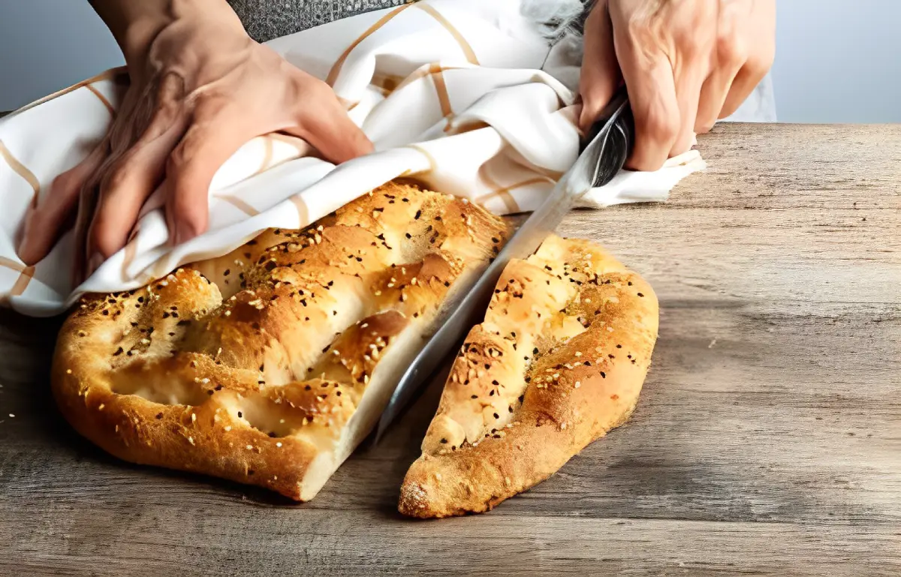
The knife handle less wide than 4.1 cm?
a. No
b. Yes
-> b
Give me the range from the camera to the knife handle.
a. 30 cm
b. 20 cm
c. 44 cm
d. 65 cm
-> d
